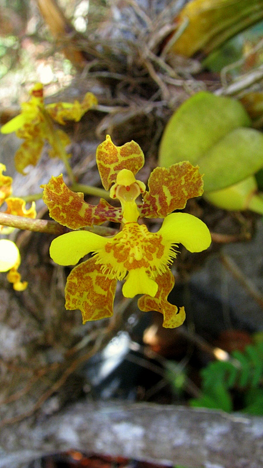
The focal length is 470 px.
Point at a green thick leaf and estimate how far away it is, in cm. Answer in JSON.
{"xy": [200, 127], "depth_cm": 10.1}
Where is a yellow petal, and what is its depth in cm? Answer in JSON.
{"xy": [75, 206], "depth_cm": 7.1}
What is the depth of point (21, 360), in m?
0.121
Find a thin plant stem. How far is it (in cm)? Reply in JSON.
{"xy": [74, 189], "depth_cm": 9.5}
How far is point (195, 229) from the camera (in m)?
0.066
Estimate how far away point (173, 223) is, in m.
0.068
